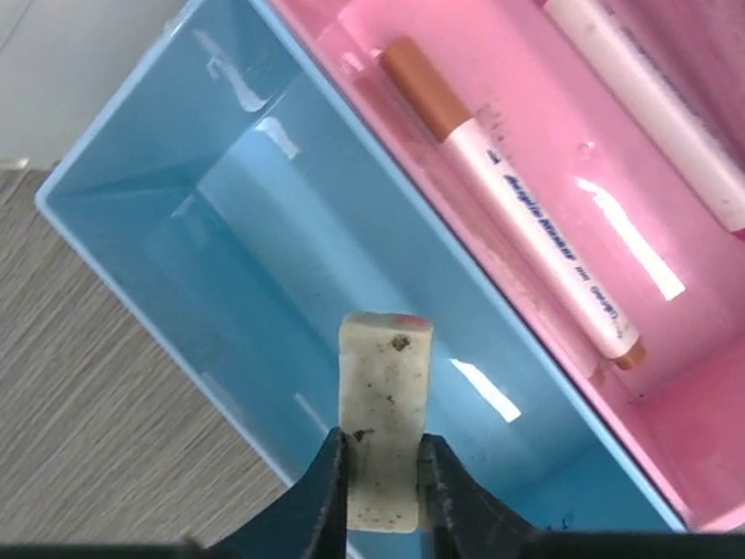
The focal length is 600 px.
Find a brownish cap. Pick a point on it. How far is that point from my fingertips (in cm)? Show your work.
Where the fingertips would meet: pixel (391, 441), depth ≈ 14.9 cm
Brownish cap: pixel (419, 81), depth ≈ 17.7 cm
Forward = object depth - fingertip depth = 17.7 - 14.9 = 2.8 cm
Right of the fingertips ≈ 0.8 cm
Down from the fingertips ≈ -10.3 cm
Total distance = sqrt(forward^2 + right^2 + down^2) = sqrt(2.8^2 + 0.8^2 + (-10.3)^2) = 10.7 cm
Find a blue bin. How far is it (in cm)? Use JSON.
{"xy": [231, 197], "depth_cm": 20.5}
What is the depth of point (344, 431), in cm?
13.8
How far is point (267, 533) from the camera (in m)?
0.085
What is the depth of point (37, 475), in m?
0.259
